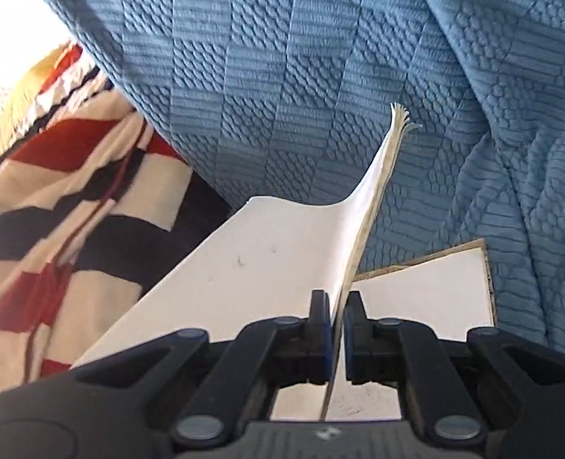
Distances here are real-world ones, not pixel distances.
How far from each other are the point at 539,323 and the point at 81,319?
0.450 metres

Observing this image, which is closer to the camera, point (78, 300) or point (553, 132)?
point (553, 132)

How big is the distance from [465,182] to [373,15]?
19.4cm

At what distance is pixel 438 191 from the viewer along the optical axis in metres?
0.443

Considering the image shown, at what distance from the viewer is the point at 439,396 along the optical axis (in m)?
0.063

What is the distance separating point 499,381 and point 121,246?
484mm

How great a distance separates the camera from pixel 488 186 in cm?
40.5

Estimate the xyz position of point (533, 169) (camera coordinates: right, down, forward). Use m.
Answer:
(0.244, -0.057, 0.376)

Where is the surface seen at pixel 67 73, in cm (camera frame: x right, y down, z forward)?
(-67.9, -46.6, 118.1)

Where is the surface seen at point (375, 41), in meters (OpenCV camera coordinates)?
(0.083, -0.171, 0.367)

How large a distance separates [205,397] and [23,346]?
486 mm

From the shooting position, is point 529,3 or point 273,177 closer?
point 529,3

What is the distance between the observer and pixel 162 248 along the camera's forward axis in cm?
51.7

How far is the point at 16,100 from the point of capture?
55.91 inches

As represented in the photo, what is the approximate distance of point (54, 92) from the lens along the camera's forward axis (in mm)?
1226

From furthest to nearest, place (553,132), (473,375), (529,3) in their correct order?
(553,132) > (529,3) > (473,375)

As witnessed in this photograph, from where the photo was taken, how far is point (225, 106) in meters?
0.456

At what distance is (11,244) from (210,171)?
0.313 m

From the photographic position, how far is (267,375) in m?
0.081

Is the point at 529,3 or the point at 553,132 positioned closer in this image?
the point at 529,3

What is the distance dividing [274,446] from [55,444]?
3.2 centimetres

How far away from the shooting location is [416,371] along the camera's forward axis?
0.237ft

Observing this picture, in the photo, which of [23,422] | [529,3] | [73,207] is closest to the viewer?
[23,422]
